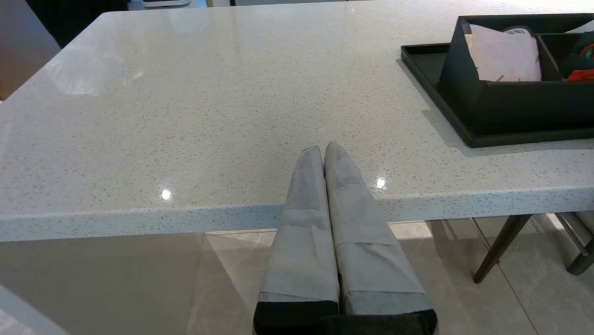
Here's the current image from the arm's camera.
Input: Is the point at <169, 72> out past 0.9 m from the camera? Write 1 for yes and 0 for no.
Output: 0
